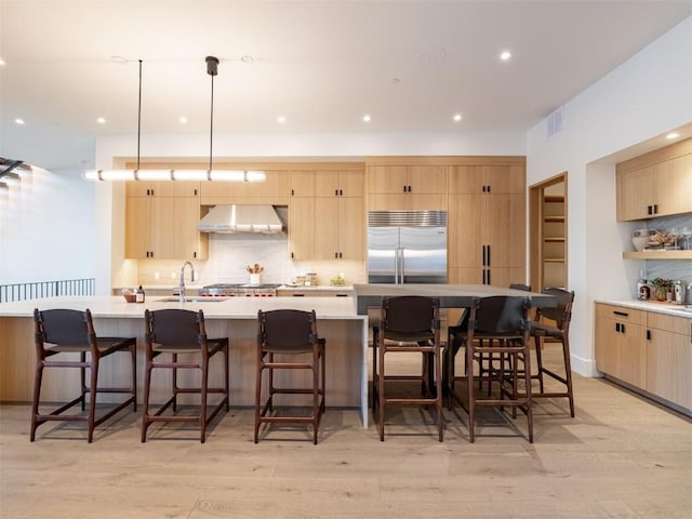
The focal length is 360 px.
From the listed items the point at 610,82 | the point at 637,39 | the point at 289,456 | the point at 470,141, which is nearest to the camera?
the point at 289,456

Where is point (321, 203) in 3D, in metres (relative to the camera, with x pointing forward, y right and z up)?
(5.62, -0.38, 0.87)

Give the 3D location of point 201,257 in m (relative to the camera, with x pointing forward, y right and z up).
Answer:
(5.70, -2.29, 0.03)

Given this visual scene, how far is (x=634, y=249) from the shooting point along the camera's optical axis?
3.88 meters

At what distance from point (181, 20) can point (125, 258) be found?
4039 millimetres

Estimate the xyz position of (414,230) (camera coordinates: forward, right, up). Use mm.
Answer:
(5270, 1006, 420)

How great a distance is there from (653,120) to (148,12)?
13.6ft

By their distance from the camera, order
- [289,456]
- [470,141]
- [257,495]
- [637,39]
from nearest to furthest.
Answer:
[257,495]
[289,456]
[637,39]
[470,141]

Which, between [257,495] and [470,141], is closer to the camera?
[257,495]

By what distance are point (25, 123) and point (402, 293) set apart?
5.66m

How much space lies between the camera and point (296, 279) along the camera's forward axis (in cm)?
588

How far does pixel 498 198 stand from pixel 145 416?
502 cm

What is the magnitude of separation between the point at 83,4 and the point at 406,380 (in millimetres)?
4021

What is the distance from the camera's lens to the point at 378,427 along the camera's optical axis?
8.95ft

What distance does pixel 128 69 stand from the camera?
3.47 meters

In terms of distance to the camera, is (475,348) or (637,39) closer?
(475,348)

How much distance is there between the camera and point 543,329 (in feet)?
10.1

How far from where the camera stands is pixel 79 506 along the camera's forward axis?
1.86 meters

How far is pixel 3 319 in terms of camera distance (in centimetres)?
308

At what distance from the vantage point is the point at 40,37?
9.70ft

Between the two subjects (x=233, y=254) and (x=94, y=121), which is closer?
(x=94, y=121)

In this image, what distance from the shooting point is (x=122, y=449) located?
7.91 feet

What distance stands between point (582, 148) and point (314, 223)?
3.59 m
